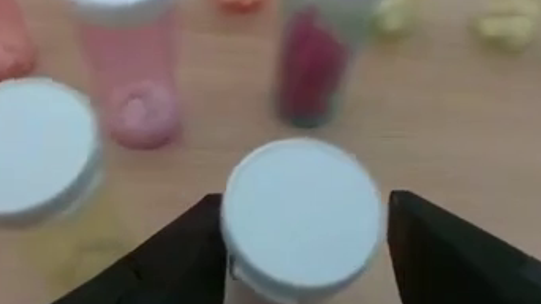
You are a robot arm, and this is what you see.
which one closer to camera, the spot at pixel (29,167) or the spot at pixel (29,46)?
The spot at pixel (29,167).
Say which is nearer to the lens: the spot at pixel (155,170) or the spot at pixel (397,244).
The spot at pixel (397,244).
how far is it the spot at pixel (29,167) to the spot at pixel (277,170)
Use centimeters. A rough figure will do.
About 4 cm.
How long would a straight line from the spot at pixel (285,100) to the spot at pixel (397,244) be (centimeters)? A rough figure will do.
About 7 cm.
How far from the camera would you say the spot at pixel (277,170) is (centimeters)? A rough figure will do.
About 9 cm.
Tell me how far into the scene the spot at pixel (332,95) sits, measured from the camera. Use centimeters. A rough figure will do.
About 16 cm.
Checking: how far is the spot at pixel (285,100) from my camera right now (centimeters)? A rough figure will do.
About 16 cm.
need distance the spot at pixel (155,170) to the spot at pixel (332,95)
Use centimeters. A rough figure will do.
About 6 cm.
